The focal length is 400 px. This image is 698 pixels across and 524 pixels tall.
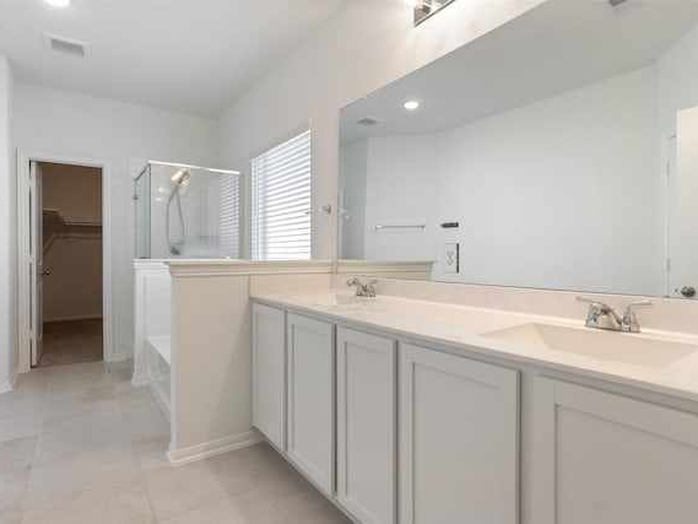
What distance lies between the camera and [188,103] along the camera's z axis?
4.12m

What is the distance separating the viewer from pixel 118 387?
127 inches

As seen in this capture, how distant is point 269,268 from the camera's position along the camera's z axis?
223 centimetres

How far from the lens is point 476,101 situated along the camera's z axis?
1.64 metres

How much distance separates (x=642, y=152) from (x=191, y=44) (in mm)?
2987

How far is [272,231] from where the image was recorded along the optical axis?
3454 mm

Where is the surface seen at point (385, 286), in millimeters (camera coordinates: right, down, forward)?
(203, 133, 2141)

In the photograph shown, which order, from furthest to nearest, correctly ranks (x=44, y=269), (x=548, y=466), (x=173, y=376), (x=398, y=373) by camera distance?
(x=44, y=269) → (x=173, y=376) → (x=398, y=373) → (x=548, y=466)

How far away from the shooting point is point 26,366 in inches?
145

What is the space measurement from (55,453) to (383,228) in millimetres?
2081

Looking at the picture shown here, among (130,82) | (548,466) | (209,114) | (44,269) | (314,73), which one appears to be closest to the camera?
(548,466)

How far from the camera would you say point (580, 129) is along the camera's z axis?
1.31m

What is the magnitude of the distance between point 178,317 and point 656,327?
77.3 inches

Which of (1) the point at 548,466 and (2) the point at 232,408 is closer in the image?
(1) the point at 548,466

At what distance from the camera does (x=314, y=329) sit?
162cm

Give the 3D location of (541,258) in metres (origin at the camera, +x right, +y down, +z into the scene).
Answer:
(0.70, -0.01, 1.41)

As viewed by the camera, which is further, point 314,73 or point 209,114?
point 209,114

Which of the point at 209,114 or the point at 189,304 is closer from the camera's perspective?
the point at 189,304

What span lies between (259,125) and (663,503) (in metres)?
3.60

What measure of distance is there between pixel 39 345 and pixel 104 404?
1831 mm

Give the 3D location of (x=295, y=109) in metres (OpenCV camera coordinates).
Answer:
(-0.40, -1.14, 3.00)

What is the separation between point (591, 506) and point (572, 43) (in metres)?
1.36

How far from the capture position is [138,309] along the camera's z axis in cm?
333
